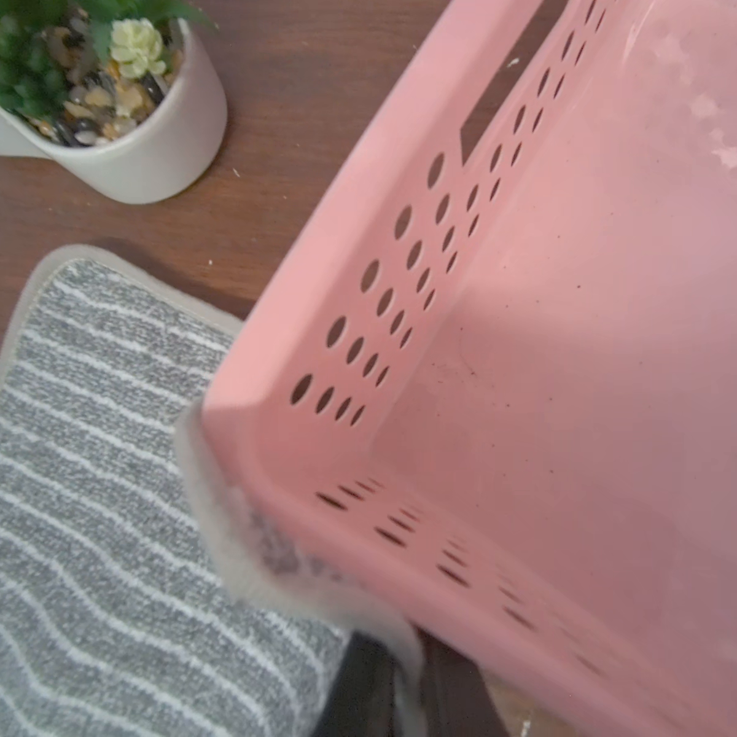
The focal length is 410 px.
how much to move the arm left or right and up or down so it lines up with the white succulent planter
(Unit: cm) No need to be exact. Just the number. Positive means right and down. [-10, -8]
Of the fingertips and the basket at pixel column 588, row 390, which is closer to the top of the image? the basket at pixel column 588, row 390
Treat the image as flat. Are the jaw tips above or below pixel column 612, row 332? below
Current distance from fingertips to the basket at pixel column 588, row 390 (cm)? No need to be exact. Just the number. 11
